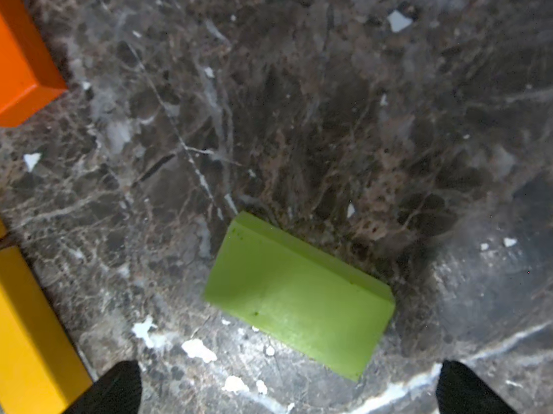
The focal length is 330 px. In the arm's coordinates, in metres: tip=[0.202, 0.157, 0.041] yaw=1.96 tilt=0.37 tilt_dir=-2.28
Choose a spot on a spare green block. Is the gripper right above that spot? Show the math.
Spare green block: pixel (298, 295)
Where the gripper would land: (300, 328)
Gap right in the image ≈ -0.001 m
Gap up in the image ≈ 0.011 m
Image right, in the arm's axes = (cos(yaw), sin(yaw)) = (cos(1.96), sin(1.96)) = (-0.379, 0.925)
Image up, in the arm's axes = (-sin(yaw), cos(yaw)) = (-0.925, -0.379)
Move = gap right × image right + gap up × image up = -0.001 × (-0.379, 0.925) + 0.011 × (-0.925, -0.379) = (-0.010, -0.005) m
Target = tip + move = (0.202, 0.157) + (-0.010, -0.005) = (0.192, 0.152) m
Length of the move = √((-0.010)² + (-0.005)²) = 0.011 m
Lined up (within 0.02 m)? 0.011 < 0.02, so yes
